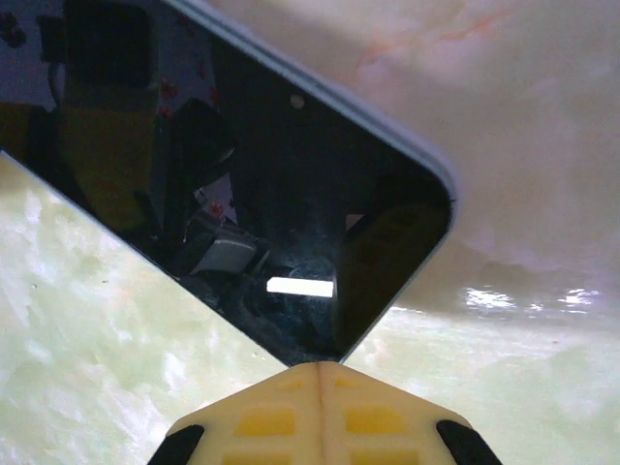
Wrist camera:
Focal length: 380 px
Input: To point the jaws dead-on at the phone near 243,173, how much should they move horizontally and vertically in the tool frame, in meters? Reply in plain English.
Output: To line the gripper up with the phone near 243,173 in its own frame, it should move 0.02 m to the left and 0.05 m up.
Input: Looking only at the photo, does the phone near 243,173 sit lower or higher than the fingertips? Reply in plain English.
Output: The phone near 243,173 is higher in the photo.
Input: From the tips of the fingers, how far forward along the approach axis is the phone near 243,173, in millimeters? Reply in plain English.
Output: The approach depth from the fingertips to the phone near 243,173 is about 24 mm.
